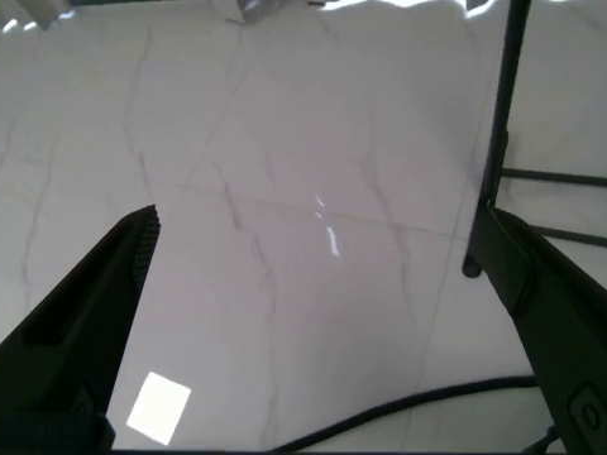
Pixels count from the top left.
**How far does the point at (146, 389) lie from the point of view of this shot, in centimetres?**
Roughly 98.1 centimetres

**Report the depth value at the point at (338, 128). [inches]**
Roughly 47.3 inches

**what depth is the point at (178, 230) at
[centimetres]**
Roughly 117.4 centimetres

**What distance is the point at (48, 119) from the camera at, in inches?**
Roughly 61.6 inches

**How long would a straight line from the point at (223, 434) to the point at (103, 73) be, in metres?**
Roughly 1.430 metres

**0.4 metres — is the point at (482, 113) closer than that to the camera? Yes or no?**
No

